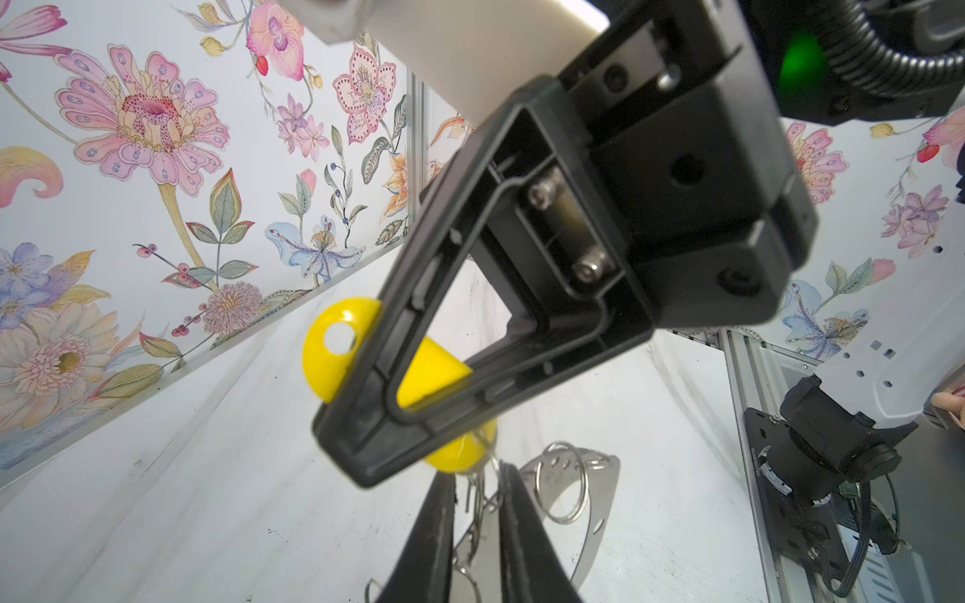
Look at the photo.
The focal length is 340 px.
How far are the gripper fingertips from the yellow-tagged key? 0.039 m
